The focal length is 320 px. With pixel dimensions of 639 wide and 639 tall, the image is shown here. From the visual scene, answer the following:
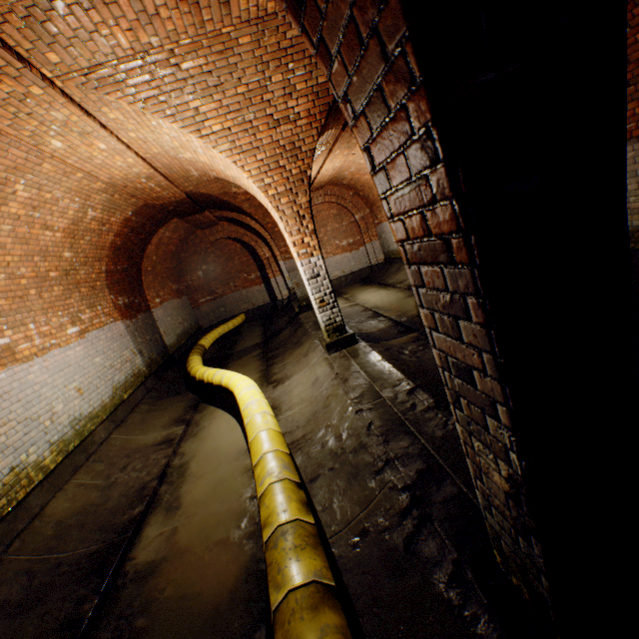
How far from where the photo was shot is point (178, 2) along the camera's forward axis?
2.84 metres

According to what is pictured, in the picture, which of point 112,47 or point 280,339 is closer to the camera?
point 112,47

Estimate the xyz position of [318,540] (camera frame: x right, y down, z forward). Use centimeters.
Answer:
(-1, 150, 217)

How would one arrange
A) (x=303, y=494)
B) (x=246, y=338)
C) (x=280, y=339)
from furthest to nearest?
(x=246, y=338), (x=280, y=339), (x=303, y=494)

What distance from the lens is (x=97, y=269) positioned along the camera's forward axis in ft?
24.6

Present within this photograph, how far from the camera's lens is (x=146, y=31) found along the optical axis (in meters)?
3.02

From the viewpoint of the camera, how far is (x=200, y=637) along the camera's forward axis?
245 centimetres

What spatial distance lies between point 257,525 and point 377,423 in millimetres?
1637

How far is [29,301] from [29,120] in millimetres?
3143

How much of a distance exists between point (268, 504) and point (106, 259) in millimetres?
7776

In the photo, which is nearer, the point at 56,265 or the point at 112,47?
the point at 112,47

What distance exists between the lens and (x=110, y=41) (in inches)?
118

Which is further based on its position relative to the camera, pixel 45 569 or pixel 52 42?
pixel 45 569

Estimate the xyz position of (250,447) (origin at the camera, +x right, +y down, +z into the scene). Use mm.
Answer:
(-778, 1438, 3580)

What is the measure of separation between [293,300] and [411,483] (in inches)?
493

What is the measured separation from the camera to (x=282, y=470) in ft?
9.38

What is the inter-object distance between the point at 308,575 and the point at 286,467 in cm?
109

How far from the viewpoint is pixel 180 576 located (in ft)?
9.99

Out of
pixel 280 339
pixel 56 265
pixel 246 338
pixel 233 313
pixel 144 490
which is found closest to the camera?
pixel 144 490

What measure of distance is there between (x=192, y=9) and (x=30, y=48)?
144 centimetres

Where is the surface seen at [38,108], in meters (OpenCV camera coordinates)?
(-2.93, -2.20, 3.34)

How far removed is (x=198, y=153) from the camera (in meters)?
5.11

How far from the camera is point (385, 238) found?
14.9 metres
